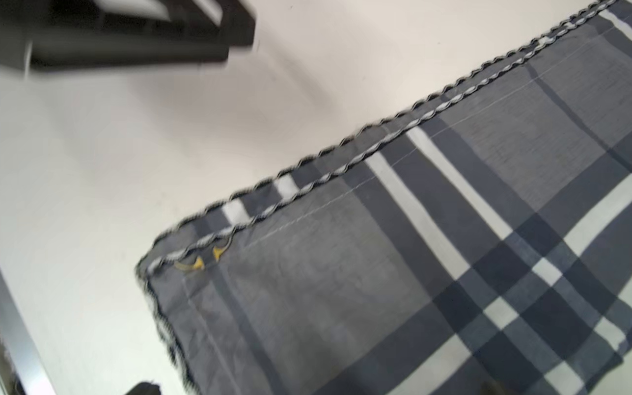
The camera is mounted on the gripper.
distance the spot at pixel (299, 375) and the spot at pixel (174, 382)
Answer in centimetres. Roughly 7.2 centimetres
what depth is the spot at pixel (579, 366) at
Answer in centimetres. Roughly 19.7 centimetres
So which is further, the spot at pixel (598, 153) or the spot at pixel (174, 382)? The spot at pixel (598, 153)
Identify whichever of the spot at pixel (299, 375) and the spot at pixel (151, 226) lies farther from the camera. The spot at pixel (151, 226)
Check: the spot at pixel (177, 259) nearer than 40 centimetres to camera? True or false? True
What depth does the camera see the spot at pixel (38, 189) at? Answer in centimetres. Roughly 23.1 centimetres
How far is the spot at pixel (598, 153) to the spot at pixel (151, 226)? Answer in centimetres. Roughly 34.8 centimetres
